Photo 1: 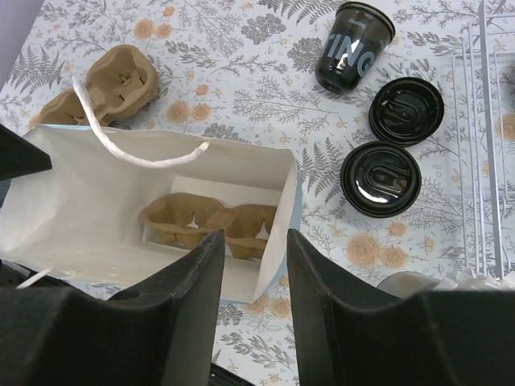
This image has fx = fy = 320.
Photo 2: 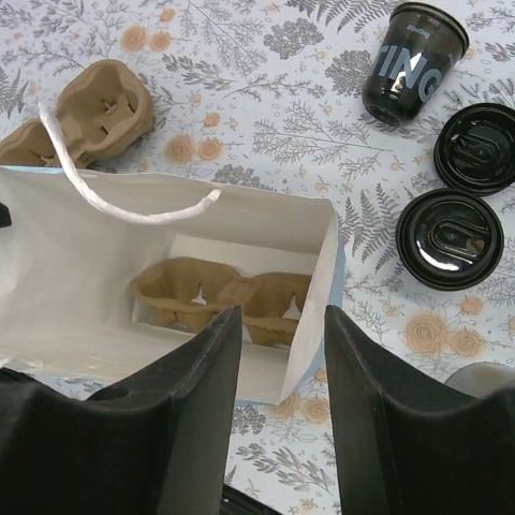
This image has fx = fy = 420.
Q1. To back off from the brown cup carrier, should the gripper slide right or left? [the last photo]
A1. right

